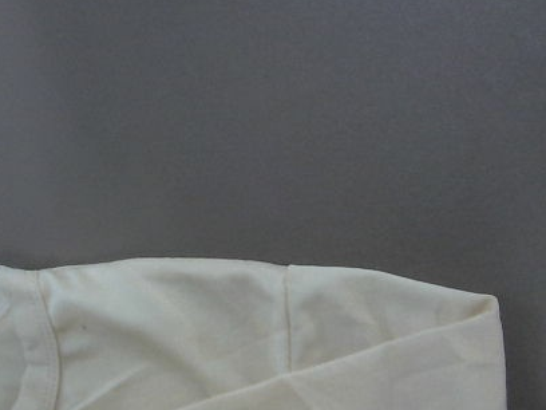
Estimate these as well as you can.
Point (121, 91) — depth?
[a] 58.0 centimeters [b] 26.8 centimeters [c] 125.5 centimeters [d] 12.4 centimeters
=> b
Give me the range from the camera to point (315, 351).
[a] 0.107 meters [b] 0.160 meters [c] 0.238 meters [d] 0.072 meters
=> c
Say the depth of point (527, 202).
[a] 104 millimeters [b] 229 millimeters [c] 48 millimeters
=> b
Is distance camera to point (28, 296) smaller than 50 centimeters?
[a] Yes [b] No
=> a
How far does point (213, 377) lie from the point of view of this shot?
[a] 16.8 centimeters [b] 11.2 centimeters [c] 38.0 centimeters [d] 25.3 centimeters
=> d
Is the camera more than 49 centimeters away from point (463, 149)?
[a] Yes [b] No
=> b
